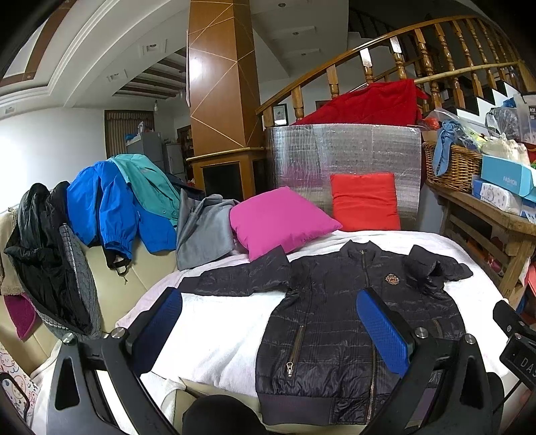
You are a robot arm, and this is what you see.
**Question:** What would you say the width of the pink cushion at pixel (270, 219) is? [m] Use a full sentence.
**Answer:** The estimated width of the pink cushion at pixel (270, 219) is 0.362 m.

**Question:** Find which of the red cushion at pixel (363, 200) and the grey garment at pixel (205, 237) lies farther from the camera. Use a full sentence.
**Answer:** Depth comparison of the red cushion at pixel (363, 200) and the grey garment at pixel (205, 237): the farther is the red cushion.

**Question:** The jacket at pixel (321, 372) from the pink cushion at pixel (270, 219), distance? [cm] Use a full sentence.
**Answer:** The distance separating the jacket at pixel (321, 372) and the pink cushion at pixel (270, 219) is roughly 60.3 cm.

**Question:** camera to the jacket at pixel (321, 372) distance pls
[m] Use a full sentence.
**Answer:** The jacket at pixel (321, 372) appears at a camera distance of 0.308 m.

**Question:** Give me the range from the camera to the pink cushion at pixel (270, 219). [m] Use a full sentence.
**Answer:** From the lens, the pink cushion at pixel (270, 219) is about 0.819 m away.

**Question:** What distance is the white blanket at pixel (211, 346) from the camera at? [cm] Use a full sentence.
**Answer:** In this image, the depth of the white blanket at pixel (211, 346) is roughly 42.4 cm.

